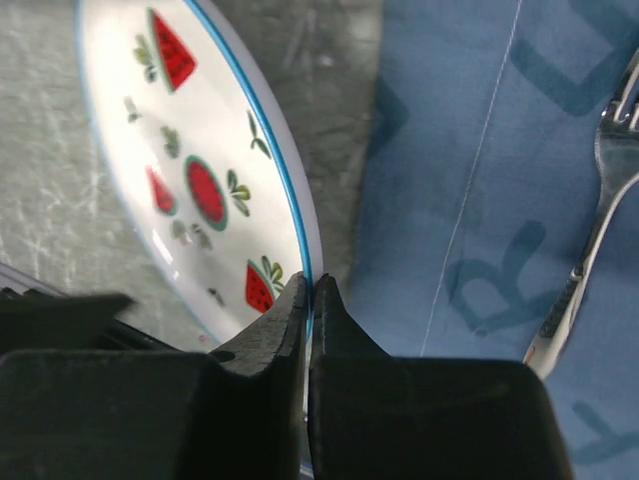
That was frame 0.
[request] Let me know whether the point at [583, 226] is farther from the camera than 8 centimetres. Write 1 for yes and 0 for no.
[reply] 1
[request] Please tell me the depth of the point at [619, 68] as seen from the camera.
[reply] ~12.9 centimetres.
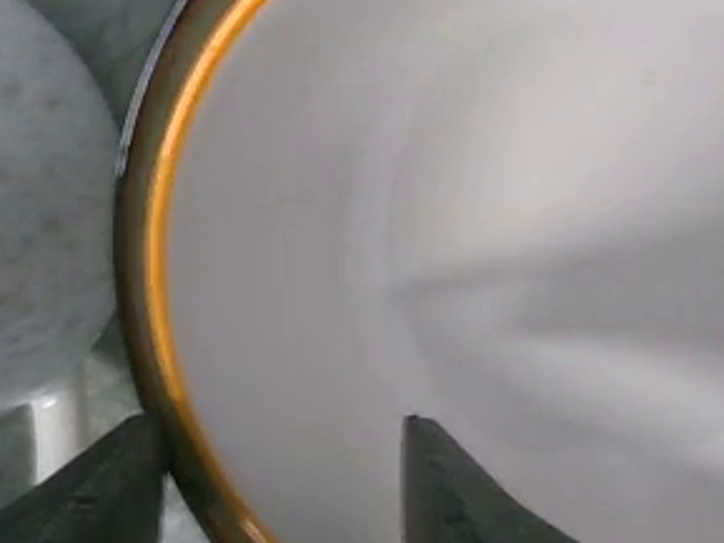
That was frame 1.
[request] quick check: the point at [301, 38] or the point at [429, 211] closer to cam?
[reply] The point at [301, 38].
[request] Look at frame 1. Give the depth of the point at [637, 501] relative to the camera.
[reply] ~15.6 centimetres.
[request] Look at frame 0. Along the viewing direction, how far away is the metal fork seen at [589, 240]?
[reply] ~15.8 centimetres.
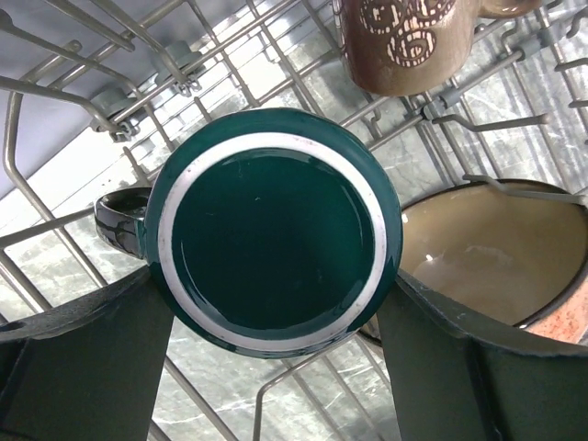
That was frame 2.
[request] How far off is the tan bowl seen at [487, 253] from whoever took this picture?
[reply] ~24.3 centimetres.
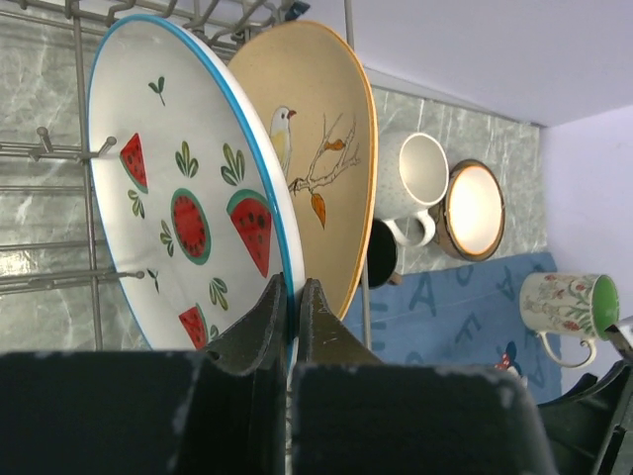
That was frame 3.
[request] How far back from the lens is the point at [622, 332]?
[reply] ~34.6 centimetres.
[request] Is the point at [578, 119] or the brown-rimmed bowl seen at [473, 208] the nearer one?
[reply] The brown-rimmed bowl seen at [473, 208].
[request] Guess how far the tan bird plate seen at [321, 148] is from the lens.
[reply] ~20.1 centimetres.
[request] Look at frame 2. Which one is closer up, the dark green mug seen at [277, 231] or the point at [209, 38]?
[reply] The dark green mug seen at [277, 231].
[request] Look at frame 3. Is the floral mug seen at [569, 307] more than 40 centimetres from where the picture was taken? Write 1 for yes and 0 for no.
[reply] 1
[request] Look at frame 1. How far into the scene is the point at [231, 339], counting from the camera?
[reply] ~15.3 centimetres.
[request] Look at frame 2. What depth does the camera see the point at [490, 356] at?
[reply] ~6.1 centimetres.
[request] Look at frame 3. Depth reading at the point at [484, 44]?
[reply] ~43.2 centimetres.
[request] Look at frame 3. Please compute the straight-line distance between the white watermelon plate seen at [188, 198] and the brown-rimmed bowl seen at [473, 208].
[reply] ~42.4 centimetres.
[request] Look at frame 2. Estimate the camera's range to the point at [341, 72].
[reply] ~23.1 centimetres.
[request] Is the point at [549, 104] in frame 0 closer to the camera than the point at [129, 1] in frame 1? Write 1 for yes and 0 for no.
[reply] 1
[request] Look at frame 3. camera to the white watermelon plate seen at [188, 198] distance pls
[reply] ~19.5 centimetres.
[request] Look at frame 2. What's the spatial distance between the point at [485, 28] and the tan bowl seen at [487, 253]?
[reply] ~14.8 centimetres.
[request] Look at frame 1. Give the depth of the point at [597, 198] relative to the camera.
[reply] ~15.9 centimetres.
